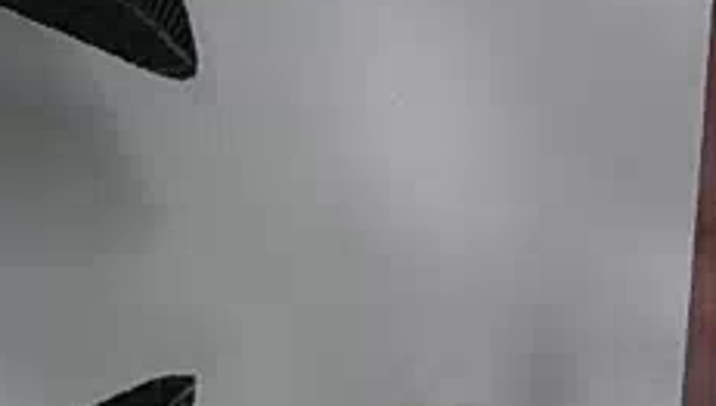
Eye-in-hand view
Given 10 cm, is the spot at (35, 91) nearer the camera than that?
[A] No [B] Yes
[A] No
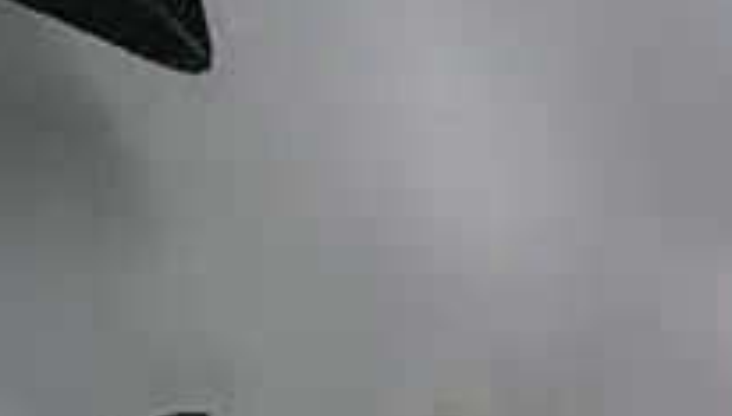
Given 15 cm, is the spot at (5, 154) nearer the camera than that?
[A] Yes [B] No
[B] No
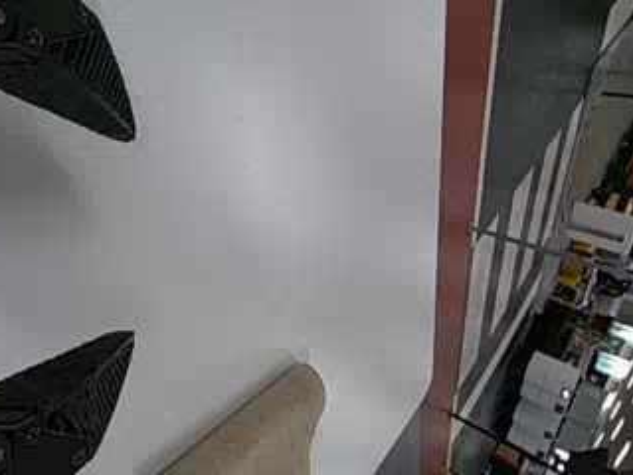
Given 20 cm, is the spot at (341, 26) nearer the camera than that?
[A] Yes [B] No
[B] No
